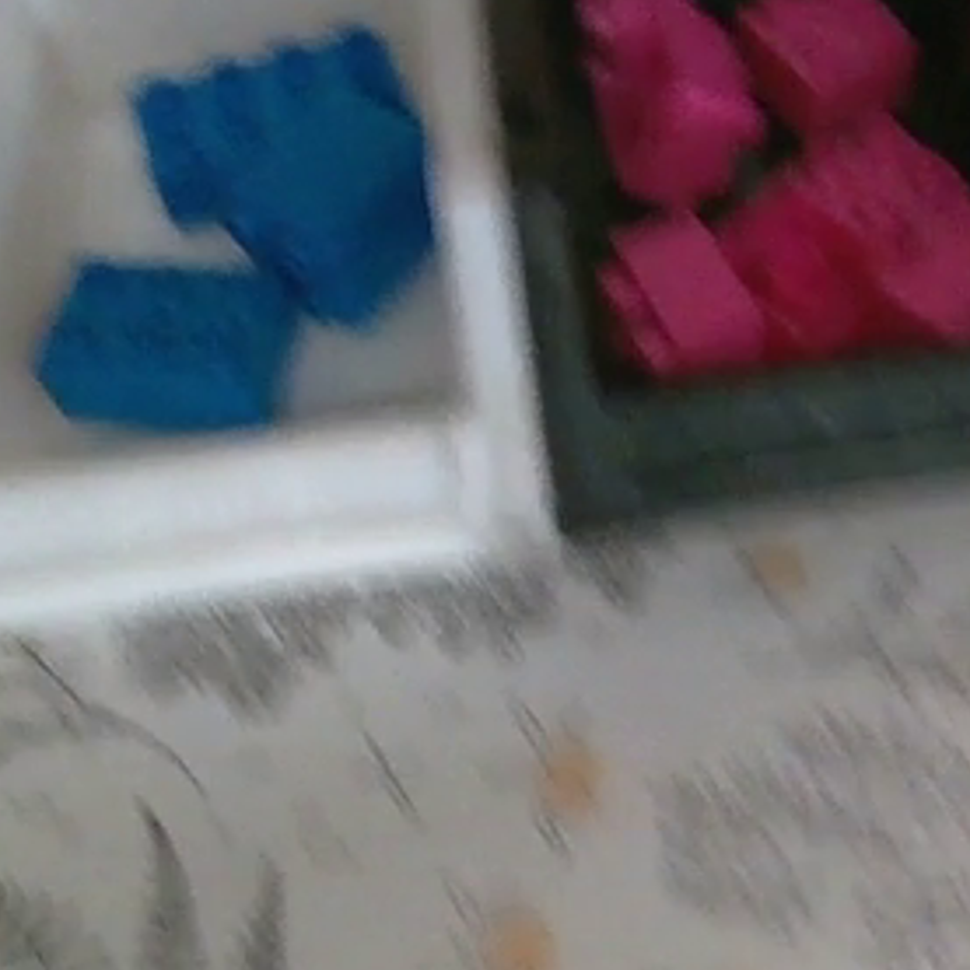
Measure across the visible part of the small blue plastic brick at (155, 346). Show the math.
True span ≈ 5.1 cm
Opposite edges: (45, 339), (290, 356)
Span in pixels = √((290 − 45)² + (356 − 339)²) = 246 px
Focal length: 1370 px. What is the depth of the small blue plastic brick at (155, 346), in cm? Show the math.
Depth = focal length × true span / span in pixels = 1370 × 5.1 / 246 = 28.4 cm
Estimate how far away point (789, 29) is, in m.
0.334
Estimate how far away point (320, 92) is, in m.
0.318
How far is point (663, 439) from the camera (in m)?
0.255
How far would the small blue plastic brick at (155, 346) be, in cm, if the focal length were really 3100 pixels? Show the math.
Depth = focal length × true span / span in pixels = 3100 × 5.1 / 246 = 64.3 cm
